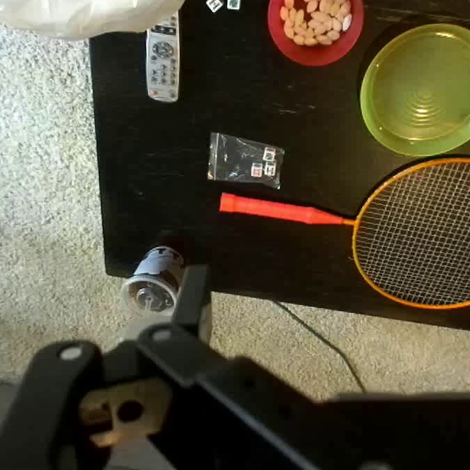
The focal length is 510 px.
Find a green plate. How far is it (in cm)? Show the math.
Position in the image: (420, 83)
Edge pixels: (401, 33), (458, 146)
Size in the image = sqrt((458 - 401)**2 + (146 - 33)**2) = 127 px
True size ~ 19.0 cm
Depth = focal length * true size / size in the image = 510 * 19.0 / 127 = 76.3 cm
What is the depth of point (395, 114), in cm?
75.6
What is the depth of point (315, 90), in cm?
74.7
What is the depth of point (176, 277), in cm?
82.1
